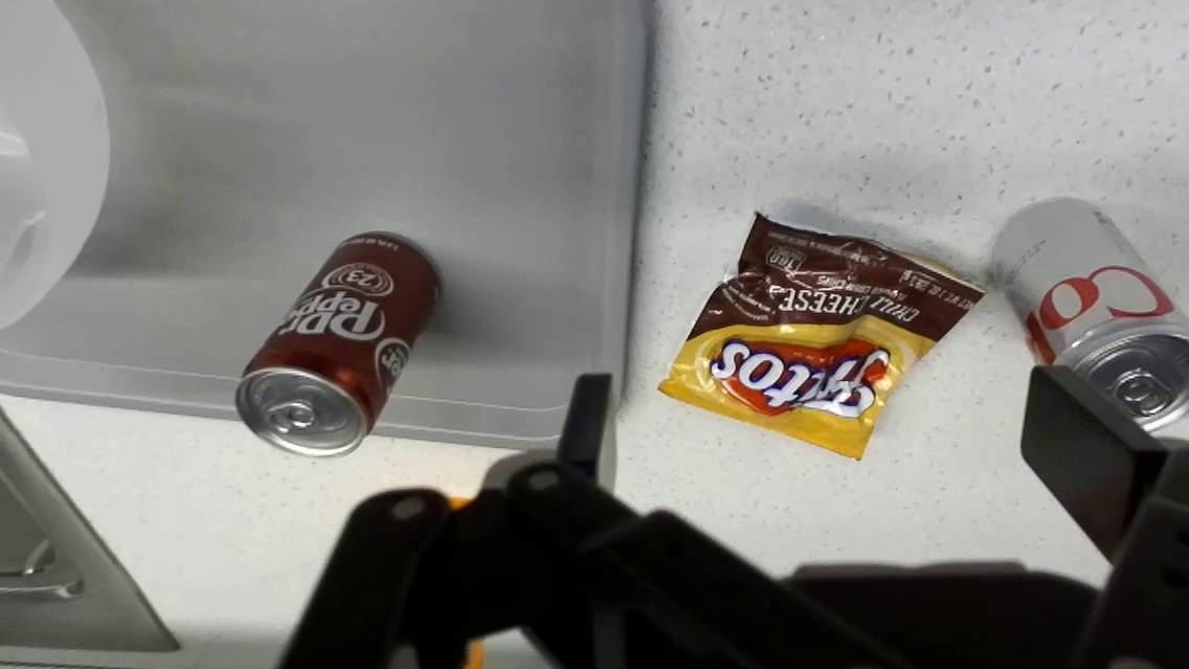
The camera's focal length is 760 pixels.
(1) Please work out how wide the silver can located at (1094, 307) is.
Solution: 0.052 m.
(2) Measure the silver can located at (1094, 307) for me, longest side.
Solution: 0.114 m.
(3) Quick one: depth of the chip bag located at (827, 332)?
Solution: 0.375 m.
